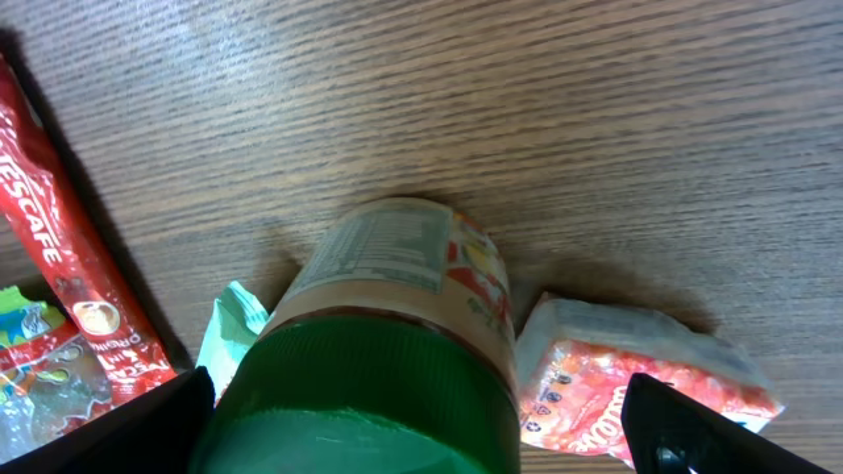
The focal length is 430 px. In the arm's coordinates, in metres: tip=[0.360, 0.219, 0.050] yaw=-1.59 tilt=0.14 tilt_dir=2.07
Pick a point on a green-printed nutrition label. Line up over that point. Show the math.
Green-printed nutrition label: at (385, 245)
Spot straight below the gripper: (439, 250)
Offset right in the image ≈ -0.011 m
Offset up in the image ≈ 0.022 m
Image right, in the arm's axes = (cos(yaw), sin(yaw)) = (cos(-1.59), sin(-1.59)) = (-0.019, -1.000)
Image up, in the arm's axes = (-sin(yaw), cos(yaw)) = (1.000, -0.019)
Move = offset right · image right + offset up · image up = -0.011 · (-0.019, -1.000) + 0.022 · (1.000, -0.019) = (0.022, 0.011) m
Goal = tip + move = (0.360, 0.219) + (0.022, 0.011) = (0.382, 0.230) m
Distance to move = √(0.022² + 0.011²) = 0.025 m
Lined up before the move (within 0.02 m)? 0.025 ≥ 0.02, so no
